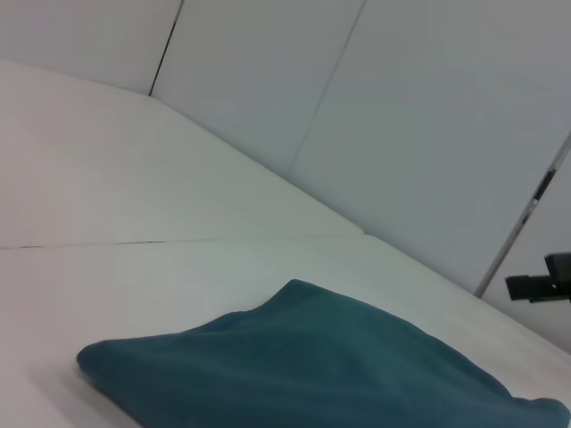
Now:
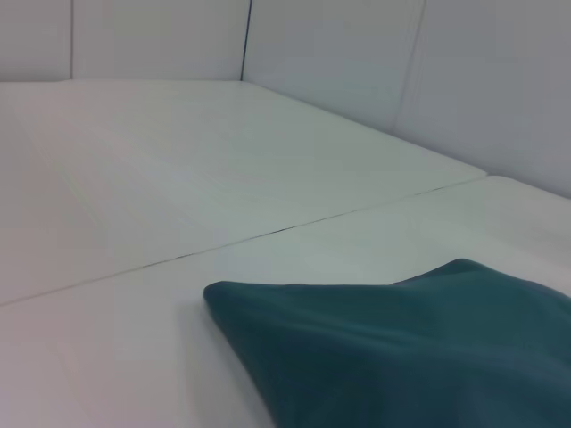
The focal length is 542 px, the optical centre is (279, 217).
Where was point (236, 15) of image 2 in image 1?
[158, 31]
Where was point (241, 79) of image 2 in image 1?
[150, 95]
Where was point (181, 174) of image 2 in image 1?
[58, 166]
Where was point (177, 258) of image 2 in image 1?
[26, 247]
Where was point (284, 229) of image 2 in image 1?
[154, 242]
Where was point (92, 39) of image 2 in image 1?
out of view
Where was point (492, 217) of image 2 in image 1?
[360, 270]
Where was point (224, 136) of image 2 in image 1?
[116, 142]
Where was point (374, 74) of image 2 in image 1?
[280, 119]
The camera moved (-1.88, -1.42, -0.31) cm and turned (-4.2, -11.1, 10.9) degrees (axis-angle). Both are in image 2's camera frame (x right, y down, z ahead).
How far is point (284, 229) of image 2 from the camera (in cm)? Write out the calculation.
Match in image 1: (154, 242)
Lens distortion: small
Corrected for the turn = (154, 242) rotated by (4.2, 11.1, -10.9) degrees = (264, 215)
Parallax in x = 264 − 284 = -20 px
Pixels from centre = 264 − 279 = -15 px
Depth = (focal length × move right − pixels from centre × move ahead) ÷ parallax = (542 × (-1.88) − (-15) × (-0.31)) ÷ (-20) = (-1018.96 − 4.65) ÷ (-20) = -1023.61 ÷ (-20) = 51.2 cm
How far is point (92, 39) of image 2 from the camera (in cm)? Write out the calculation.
Match in image 1: out of view, so can't triangulate
Estimated depth ≈ 91.3 cm
